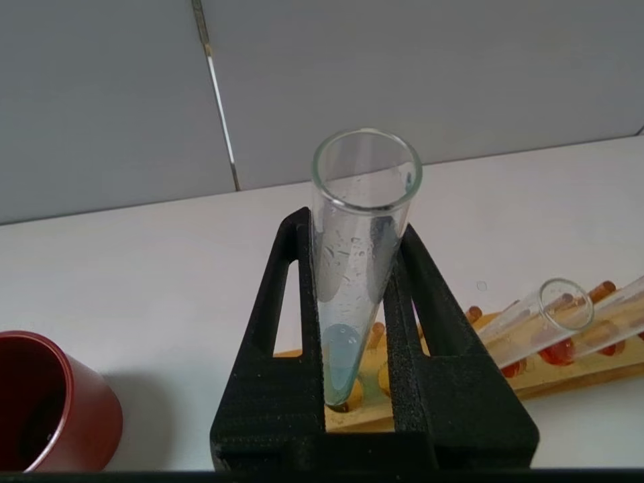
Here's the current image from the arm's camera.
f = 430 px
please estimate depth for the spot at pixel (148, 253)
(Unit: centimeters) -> 36.3 cm
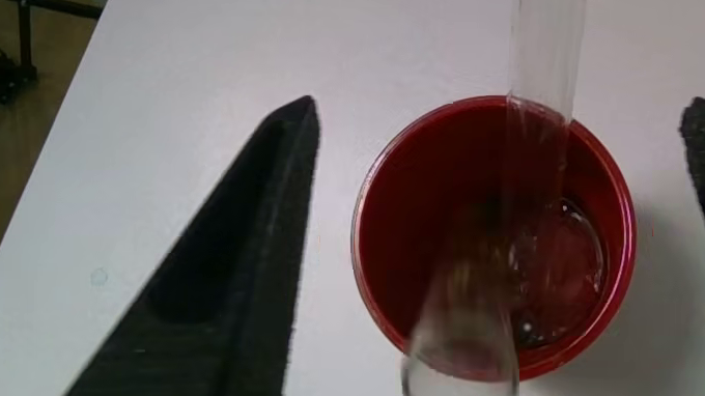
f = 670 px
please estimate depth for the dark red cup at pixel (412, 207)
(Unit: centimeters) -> 23.0 cm
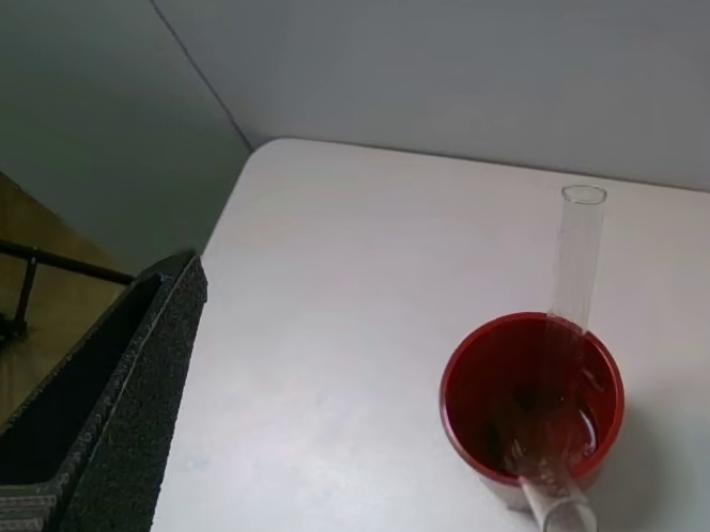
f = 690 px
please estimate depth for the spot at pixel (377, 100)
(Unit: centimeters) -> 46.1 cm
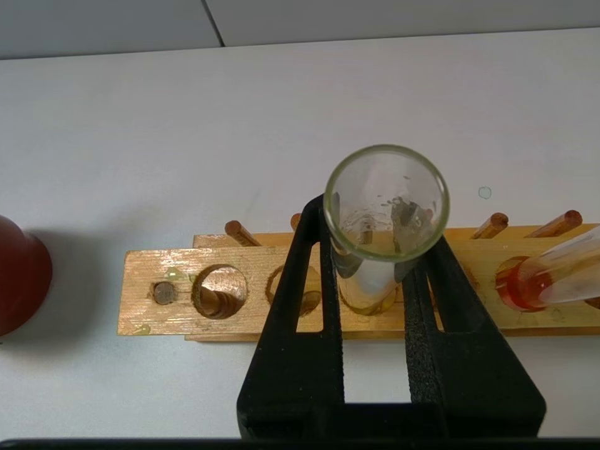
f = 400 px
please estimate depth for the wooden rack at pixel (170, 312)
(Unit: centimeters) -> 16.7 cm
